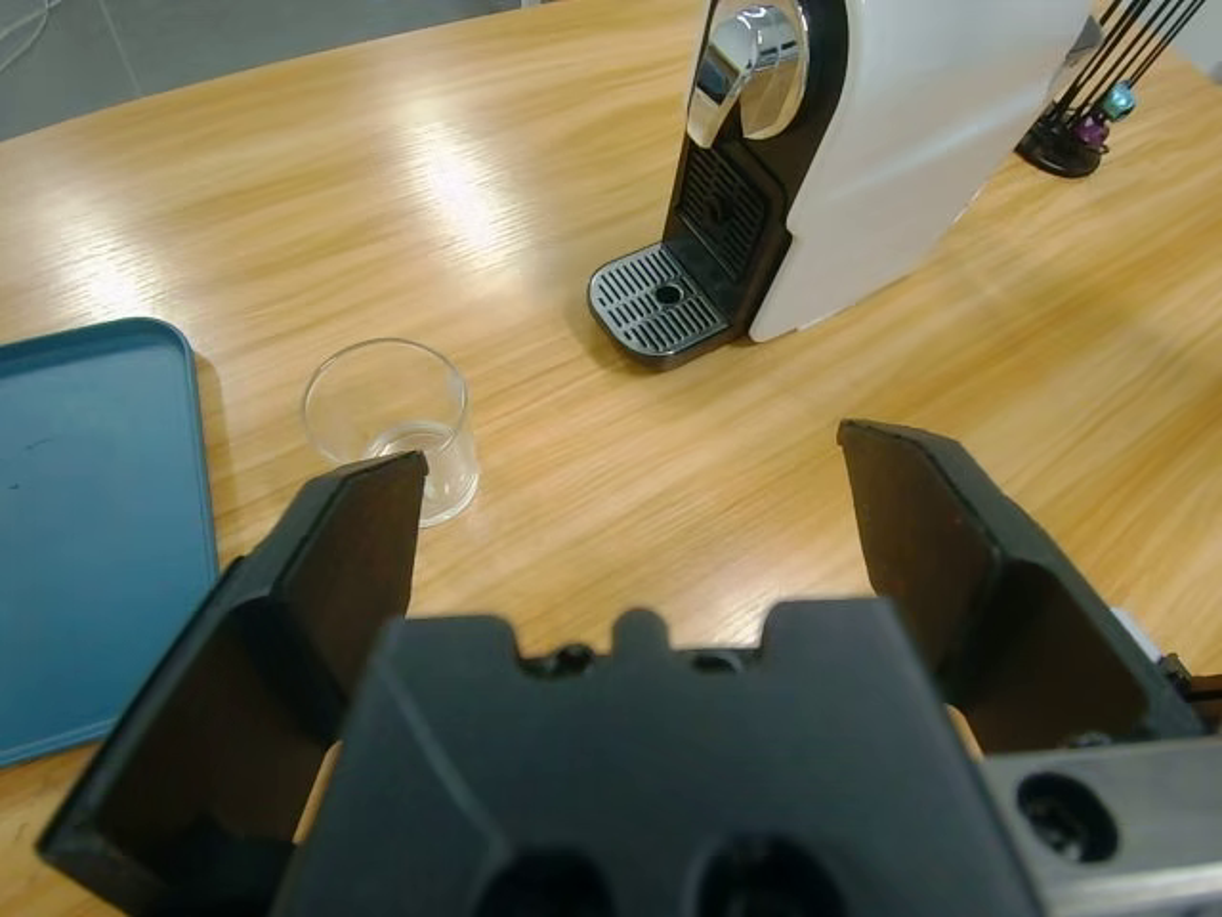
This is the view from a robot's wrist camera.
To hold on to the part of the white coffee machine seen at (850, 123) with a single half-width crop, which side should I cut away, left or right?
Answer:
Left
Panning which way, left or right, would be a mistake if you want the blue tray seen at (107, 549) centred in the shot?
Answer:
Right
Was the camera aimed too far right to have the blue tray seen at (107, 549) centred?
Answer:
Yes
